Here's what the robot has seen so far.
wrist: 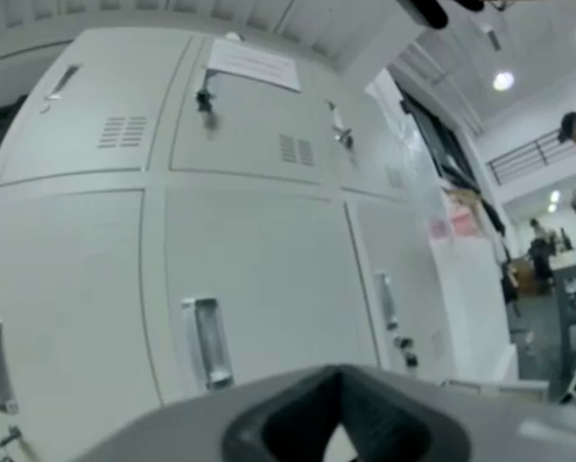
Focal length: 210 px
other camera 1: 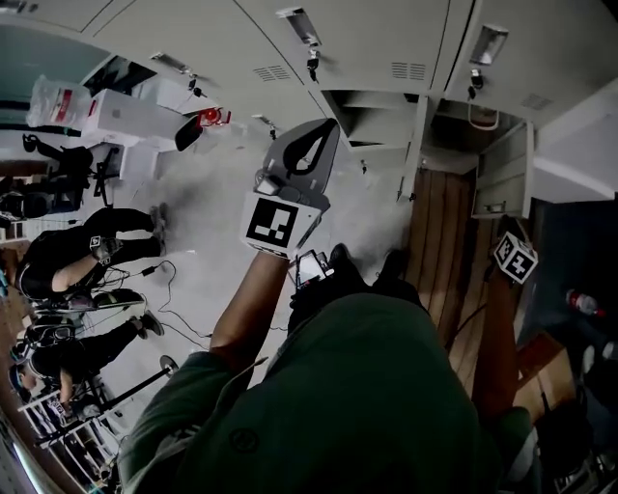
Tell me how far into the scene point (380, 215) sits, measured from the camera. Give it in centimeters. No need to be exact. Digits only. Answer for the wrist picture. 42
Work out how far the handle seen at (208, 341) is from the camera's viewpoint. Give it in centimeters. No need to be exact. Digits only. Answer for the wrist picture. 22
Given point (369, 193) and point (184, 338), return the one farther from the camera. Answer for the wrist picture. point (369, 193)
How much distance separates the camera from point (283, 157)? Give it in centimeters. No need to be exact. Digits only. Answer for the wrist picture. 37
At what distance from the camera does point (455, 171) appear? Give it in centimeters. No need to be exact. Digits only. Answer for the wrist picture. 286
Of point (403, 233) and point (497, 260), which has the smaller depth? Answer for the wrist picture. point (403, 233)
